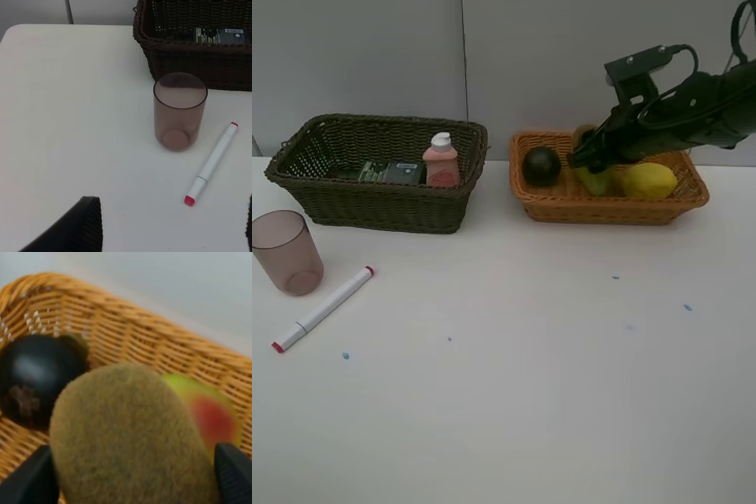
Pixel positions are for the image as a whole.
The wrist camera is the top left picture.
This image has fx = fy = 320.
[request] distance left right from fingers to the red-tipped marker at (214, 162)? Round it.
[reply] right by 6 centimeters
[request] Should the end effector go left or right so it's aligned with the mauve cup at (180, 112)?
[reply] right
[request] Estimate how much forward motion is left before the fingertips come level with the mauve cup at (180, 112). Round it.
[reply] 26 centimeters
